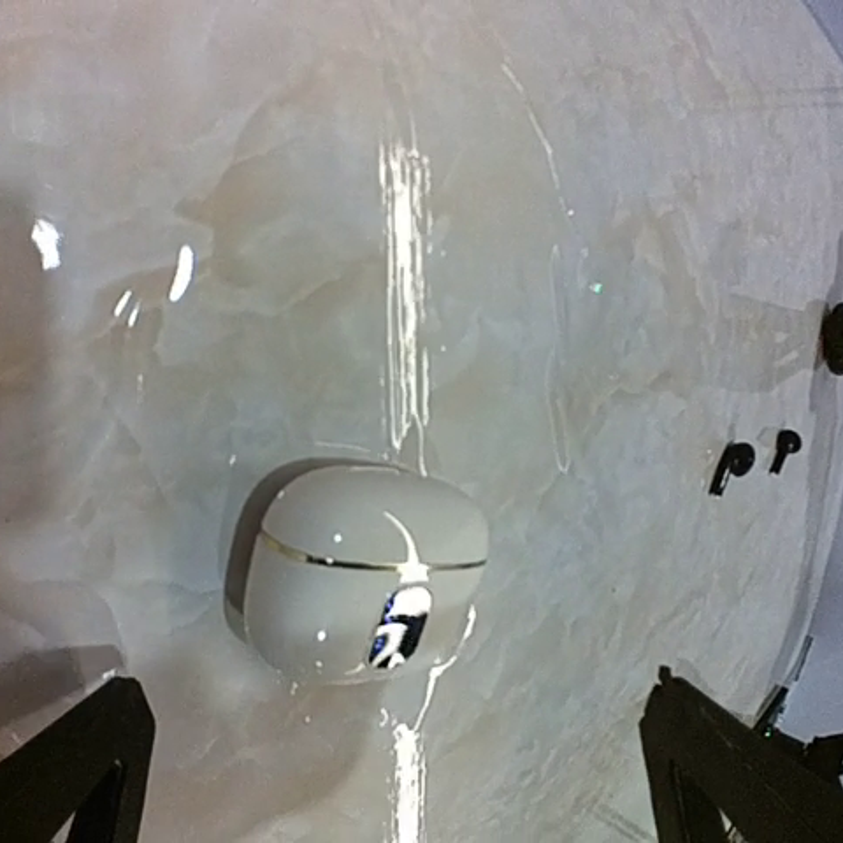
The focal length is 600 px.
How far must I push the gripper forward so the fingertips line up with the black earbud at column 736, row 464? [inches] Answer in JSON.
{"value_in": 6}
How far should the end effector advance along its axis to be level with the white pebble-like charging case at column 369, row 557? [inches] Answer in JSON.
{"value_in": 1}
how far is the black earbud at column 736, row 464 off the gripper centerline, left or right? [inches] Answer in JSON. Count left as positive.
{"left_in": -6}
